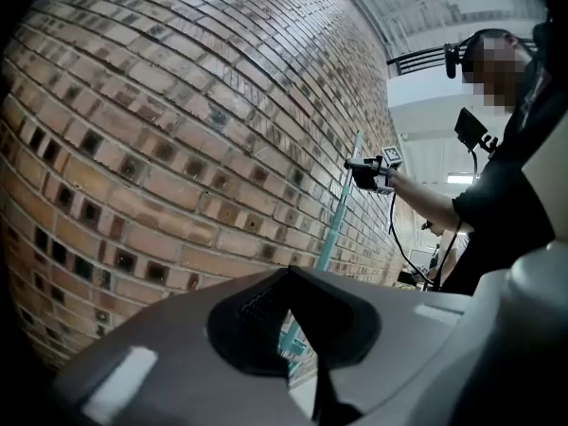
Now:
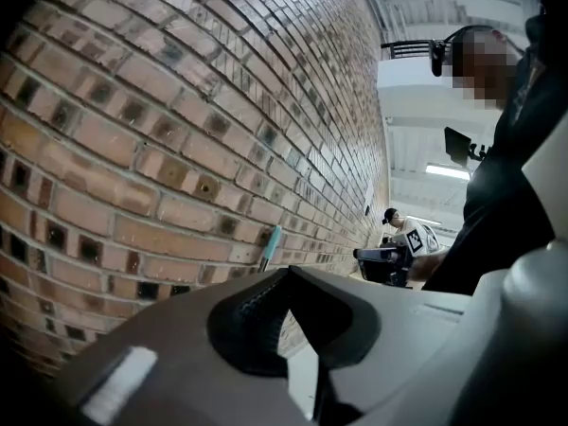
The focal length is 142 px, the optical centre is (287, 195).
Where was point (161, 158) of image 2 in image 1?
[219, 203]
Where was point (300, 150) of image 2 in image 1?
[322, 184]
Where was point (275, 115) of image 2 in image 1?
[301, 160]
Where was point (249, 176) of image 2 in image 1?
[283, 212]
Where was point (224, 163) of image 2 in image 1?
[265, 203]
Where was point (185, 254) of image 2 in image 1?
[234, 274]
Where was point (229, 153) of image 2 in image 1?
[268, 196]
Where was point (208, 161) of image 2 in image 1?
[254, 203]
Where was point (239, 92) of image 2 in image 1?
[272, 146]
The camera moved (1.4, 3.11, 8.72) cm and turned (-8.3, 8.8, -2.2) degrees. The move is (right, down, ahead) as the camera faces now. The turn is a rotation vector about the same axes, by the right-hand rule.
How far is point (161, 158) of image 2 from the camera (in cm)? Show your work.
Match in image 1: (219, 203)
Lens distortion: too large to triangulate
Estimated depth ≈ 18.9 cm
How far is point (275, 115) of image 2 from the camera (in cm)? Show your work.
Match in image 1: (301, 160)
Lens distortion: too large to triangulate
Estimated depth ≈ 34.3 cm
